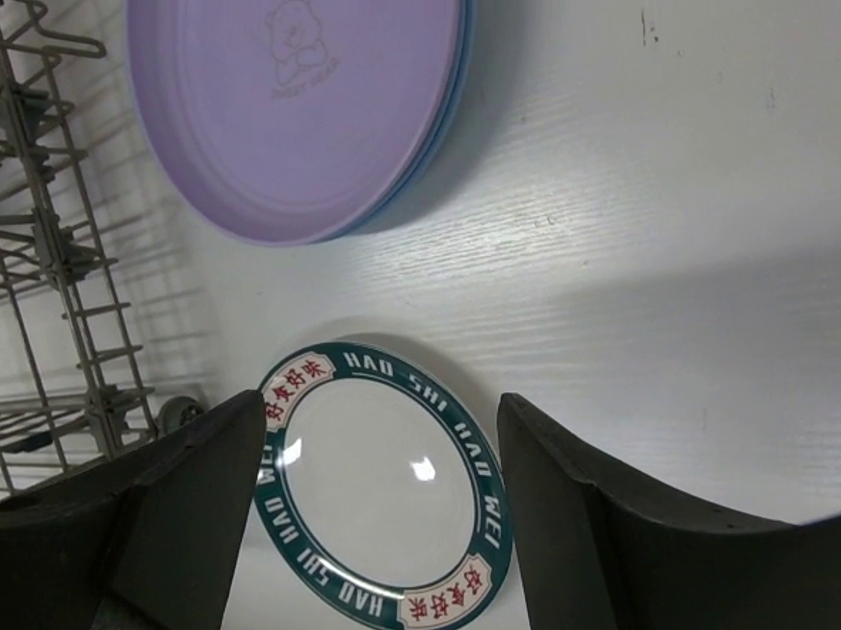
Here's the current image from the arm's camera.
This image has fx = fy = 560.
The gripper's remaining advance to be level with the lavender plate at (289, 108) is 0.190 metres.
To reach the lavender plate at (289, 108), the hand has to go left.
